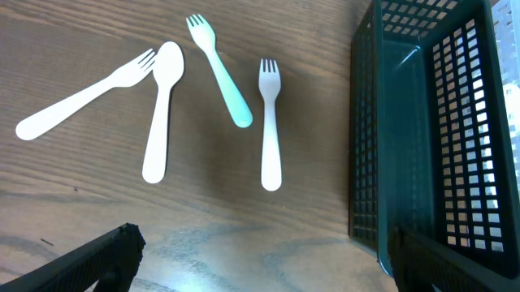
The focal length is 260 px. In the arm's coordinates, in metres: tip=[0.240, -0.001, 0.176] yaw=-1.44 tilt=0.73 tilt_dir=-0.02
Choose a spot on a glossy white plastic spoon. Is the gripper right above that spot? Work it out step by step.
Glossy white plastic spoon: pixel (168, 66)
Spot straight below the gripper: (236, 224)
Error right in the image ~ -0.085 m
Error up in the image ~ 0.176 m
Image right, in the arm's axes = (cos(yaw), sin(yaw)) = (cos(-1.44), sin(-1.44)) = (0.130, -0.991)
Image up, in the arm's axes = (-sin(yaw), cos(yaw)) = (0.991, 0.130)
Move = error right * image right + error up * image up = -0.085 * (0.130, -0.991) + 0.176 * (0.991, 0.130) = (0.163, 0.107) m
Target = tip + move = (0.240, -0.001) + (0.163, 0.107) = (0.403, 0.106) m
Distance to move = sqrt(0.163**2 + 0.107**2) = 0.195 m
Lined up (within 0.02 m)? 0.195 >= 0.02, so no
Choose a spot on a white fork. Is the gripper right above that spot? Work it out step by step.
White fork: pixel (270, 82)
Spot straight below the gripper: (236, 224)
Error right in the image ~ 0.034 m
Error up in the image ~ 0.163 m
Image right, in the arm's axes = (cos(yaw), sin(yaw)) = (cos(-1.44), sin(-1.44)) = (0.130, -0.991)
Image up, in the arm's axes = (-sin(yaw), cos(yaw)) = (0.991, 0.130)
Move = error right * image right + error up * image up = 0.034 * (0.130, -0.991) + 0.163 * (0.991, 0.130) = (0.166, -0.013) m
Target = tip + move = (0.240, -0.001) + (0.166, -0.013) = (0.406, -0.014) m
Distance to move = sqrt(0.166**2 + (-0.013)**2) = 0.167 m
Lined up (within 0.02 m)? 0.167 >= 0.02, so no
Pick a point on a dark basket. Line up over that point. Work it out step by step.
Dark basket: pixel (432, 178)
Spot straight below the gripper: (236, 224)
Error right in the image ~ 0.229 m
Error up in the image ~ 0.053 m
Image right, in the arm's axes = (cos(yaw), sin(yaw)) = (cos(-1.44), sin(-1.44)) = (0.130, -0.991)
Image up, in the arm's axes = (-sin(yaw), cos(yaw)) = (0.991, 0.130)
Move = error right * image right + error up * image up = 0.229 * (0.130, -0.991) + 0.053 * (0.991, 0.130) = (0.082, -0.220) m
Target = tip + move = (0.240, -0.001) + (0.082, -0.220) = (0.322, -0.221) m
Distance to move = sqrt(0.082**2 + (-0.220)**2) = 0.235 m
Lined up already (within 0.02 m)? 0.235 >= 0.02, so no
